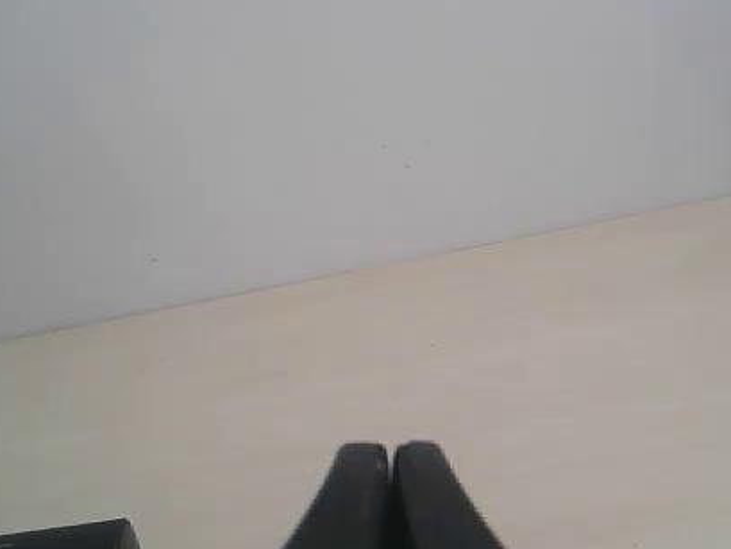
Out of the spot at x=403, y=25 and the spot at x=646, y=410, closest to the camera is the spot at x=646, y=410.
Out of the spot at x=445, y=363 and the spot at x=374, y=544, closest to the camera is the spot at x=374, y=544.
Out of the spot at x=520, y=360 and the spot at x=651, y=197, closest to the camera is the spot at x=520, y=360.
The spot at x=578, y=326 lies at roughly 0.588 m from the camera.
